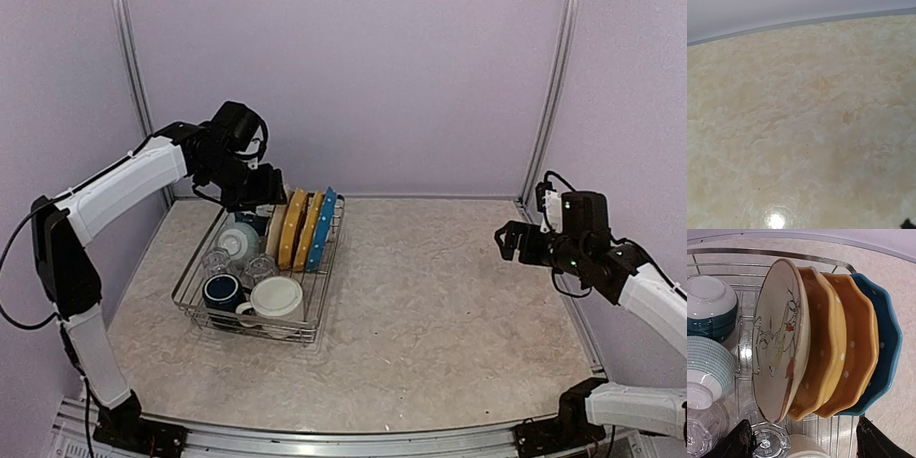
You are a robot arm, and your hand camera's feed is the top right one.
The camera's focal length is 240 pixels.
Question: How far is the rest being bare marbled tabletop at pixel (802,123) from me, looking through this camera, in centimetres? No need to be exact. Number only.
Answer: 37

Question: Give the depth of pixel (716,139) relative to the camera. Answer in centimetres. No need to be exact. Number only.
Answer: 38

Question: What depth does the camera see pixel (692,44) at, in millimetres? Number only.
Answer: 545

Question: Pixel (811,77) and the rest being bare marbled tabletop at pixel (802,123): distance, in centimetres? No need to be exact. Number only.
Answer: 9

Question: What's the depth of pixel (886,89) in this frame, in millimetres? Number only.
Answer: 375

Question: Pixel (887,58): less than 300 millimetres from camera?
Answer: no

